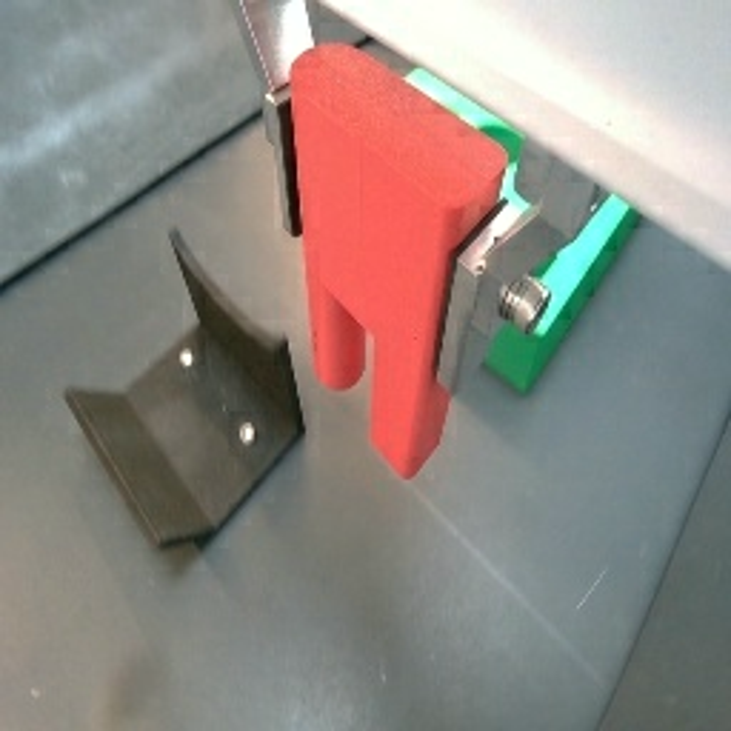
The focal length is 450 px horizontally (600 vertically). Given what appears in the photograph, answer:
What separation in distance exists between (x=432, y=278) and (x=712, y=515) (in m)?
0.246

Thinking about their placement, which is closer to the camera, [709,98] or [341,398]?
[709,98]

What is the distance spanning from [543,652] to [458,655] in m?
0.046

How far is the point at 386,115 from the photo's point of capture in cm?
10.7

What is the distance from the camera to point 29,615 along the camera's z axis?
0.860 ft

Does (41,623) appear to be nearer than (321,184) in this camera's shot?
No

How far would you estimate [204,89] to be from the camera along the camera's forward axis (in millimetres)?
488

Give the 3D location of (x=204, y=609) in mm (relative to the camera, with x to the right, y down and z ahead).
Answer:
(-89, 107, 259)

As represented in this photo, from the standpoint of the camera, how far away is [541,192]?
3.51 inches

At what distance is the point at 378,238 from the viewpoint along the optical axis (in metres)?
0.118

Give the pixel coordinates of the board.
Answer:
(558,286)

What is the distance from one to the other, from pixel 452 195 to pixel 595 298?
1.028 feet

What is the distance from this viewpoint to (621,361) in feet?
1.072

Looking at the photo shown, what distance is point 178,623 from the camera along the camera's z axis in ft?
0.838

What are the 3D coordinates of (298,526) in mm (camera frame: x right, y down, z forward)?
(-37, 76, 280)

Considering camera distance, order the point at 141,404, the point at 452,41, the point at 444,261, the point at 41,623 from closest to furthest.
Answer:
the point at 452,41 → the point at 444,261 → the point at 41,623 → the point at 141,404

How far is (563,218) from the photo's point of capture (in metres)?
0.086

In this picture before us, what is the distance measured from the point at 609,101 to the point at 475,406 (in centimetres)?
26.2
